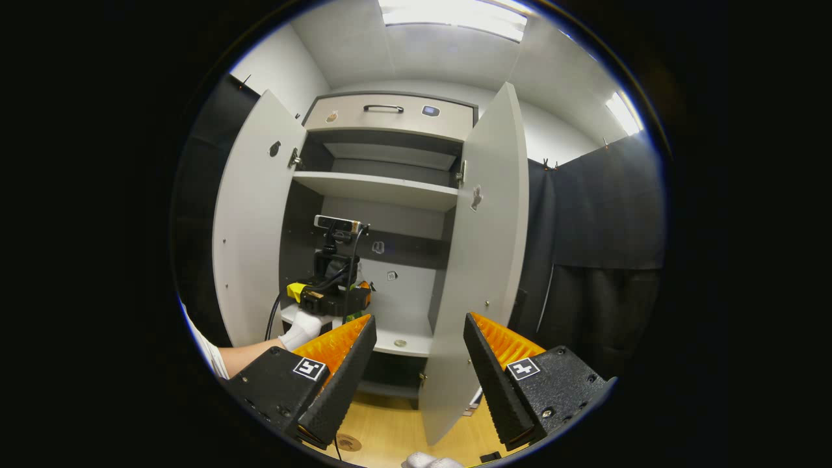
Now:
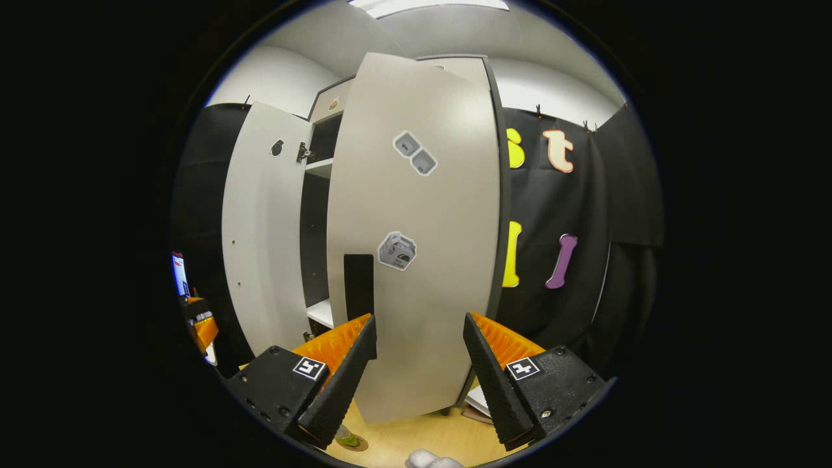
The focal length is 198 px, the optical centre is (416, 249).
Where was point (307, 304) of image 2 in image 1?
[281, 308]
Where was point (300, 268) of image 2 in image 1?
[277, 273]
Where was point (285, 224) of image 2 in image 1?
[269, 228]
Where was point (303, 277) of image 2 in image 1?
[280, 281]
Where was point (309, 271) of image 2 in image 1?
[283, 275]
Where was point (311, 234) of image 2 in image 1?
[288, 240]
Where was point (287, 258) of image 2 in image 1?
[268, 262]
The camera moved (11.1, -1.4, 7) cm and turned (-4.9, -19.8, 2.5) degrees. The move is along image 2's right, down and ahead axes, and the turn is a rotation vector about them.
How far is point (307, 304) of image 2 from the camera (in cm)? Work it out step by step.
In image 1: (281, 308)
Lens distortion: too large to triangulate
Depth ≈ 48.9 cm
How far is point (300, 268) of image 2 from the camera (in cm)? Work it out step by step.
In image 1: (277, 273)
Lens distortion: too large to triangulate
Depth ≈ 47.0 cm
